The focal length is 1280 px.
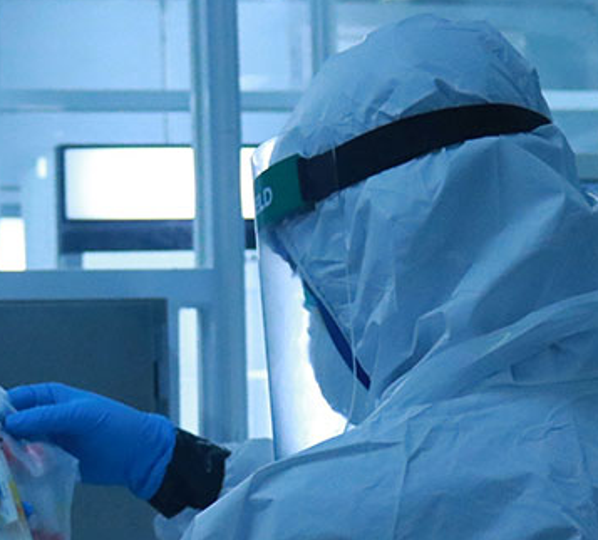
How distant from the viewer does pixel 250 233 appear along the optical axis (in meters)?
2.00

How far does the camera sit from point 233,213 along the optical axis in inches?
73.5

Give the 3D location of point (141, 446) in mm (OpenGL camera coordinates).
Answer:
(-164, -184, -1333)

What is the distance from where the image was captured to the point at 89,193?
142 inches

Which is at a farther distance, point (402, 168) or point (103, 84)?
point (103, 84)

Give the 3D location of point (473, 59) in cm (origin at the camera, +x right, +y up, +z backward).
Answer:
(14, 17, -105)

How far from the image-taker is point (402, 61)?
106cm

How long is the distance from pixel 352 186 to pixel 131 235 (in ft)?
8.41

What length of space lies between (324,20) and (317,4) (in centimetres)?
4

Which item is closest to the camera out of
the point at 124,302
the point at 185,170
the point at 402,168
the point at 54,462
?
the point at 402,168

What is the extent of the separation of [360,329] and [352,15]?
430 centimetres

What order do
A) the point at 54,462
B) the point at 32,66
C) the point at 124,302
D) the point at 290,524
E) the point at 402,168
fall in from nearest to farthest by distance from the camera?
the point at 290,524, the point at 402,168, the point at 54,462, the point at 124,302, the point at 32,66

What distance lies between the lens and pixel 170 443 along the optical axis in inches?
53.1

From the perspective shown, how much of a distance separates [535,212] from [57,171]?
2.85 metres

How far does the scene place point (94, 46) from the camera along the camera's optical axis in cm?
526

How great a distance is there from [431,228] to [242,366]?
35.4 inches

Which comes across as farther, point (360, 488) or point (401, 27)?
point (401, 27)

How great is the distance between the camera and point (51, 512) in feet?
3.83

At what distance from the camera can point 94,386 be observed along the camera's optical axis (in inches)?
71.5

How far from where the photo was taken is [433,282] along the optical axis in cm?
101

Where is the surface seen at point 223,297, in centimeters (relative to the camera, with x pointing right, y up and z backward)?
(-11, -4, -185)

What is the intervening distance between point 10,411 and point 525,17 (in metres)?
5.04

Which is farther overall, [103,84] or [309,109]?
[103,84]
